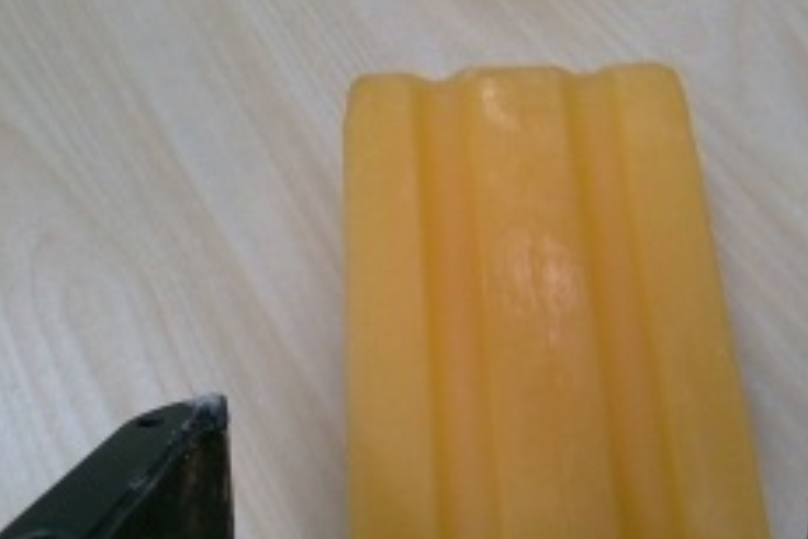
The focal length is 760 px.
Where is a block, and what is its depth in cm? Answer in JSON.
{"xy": [554, 456], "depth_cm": 13.3}
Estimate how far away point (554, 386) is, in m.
0.137
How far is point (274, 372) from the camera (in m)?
0.169
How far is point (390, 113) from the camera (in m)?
0.152
